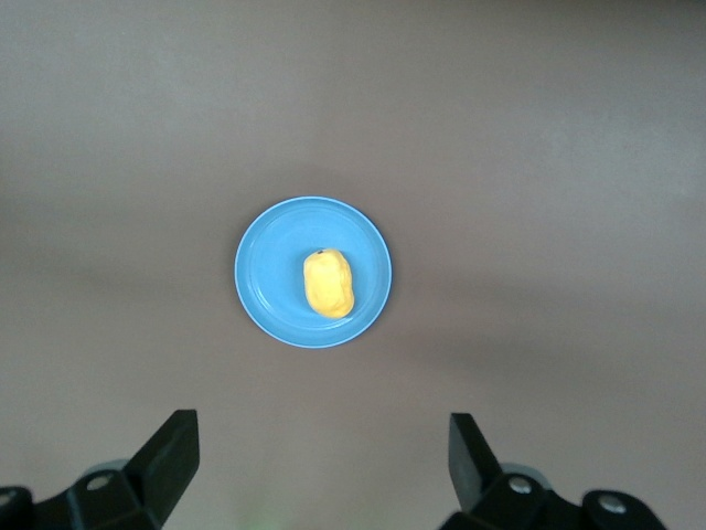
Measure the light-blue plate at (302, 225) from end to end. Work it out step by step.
Physical size ≈ 20.0 cm
Endpoints: (234, 272), (391, 272)
Apparent size = 391 − 234 = 157 px
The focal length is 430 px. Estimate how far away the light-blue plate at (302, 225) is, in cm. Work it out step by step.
Depth = focal length × physical size ÷ apparent size = 430 × 20.0 ÷ 157 = 54.8 cm
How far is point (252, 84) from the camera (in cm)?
51.5
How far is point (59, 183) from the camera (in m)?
0.540
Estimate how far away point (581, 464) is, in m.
0.625
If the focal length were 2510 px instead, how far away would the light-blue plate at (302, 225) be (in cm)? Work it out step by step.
Depth = focal length × physical size ÷ apparent size = 2510 × 20.0 ÷ 157 = 319.7 cm
